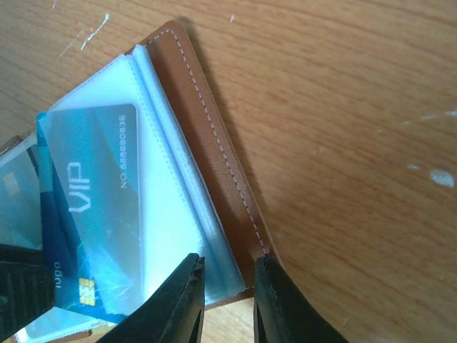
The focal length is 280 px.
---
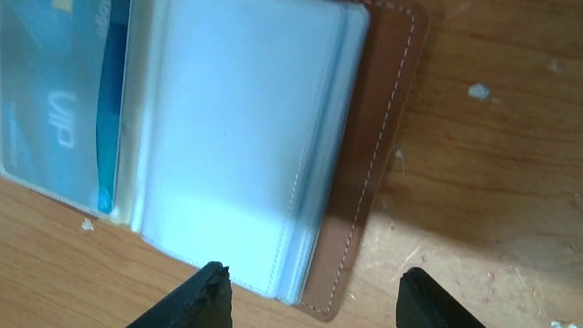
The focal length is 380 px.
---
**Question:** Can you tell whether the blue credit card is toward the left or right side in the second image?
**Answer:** left

